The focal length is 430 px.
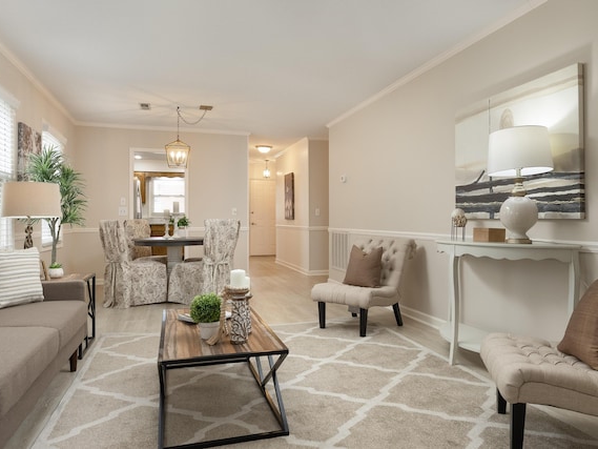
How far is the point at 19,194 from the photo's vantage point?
11.0 feet

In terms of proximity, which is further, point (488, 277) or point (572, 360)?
point (488, 277)

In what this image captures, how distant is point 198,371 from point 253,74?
301cm

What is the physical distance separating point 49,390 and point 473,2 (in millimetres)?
3739

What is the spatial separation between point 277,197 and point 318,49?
6352mm

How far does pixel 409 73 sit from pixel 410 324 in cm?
257

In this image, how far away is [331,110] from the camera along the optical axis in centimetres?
601

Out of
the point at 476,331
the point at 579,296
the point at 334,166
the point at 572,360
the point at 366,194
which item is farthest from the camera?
the point at 334,166

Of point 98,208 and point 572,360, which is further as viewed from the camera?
point 98,208

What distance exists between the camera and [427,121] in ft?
14.0

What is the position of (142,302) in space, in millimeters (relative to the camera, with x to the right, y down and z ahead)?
(-1921, 956, 5382)

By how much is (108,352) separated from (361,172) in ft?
12.1

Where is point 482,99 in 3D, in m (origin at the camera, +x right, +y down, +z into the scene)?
(1.51, -1.03, 3.51)

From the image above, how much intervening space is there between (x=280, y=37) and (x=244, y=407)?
9.31 ft

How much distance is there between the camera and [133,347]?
3539 millimetres

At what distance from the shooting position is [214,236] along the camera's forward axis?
5327mm

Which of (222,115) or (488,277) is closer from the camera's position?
(488,277)

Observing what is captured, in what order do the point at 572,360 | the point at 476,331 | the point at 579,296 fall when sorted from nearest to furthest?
1. the point at 572,360
2. the point at 579,296
3. the point at 476,331

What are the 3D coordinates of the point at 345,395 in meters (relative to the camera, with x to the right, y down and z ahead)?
(0.27, 1.00, 2.53)

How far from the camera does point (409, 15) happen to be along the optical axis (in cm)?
318

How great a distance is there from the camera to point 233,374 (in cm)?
287

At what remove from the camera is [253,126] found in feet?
23.2

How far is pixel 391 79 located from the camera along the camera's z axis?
4.66 metres
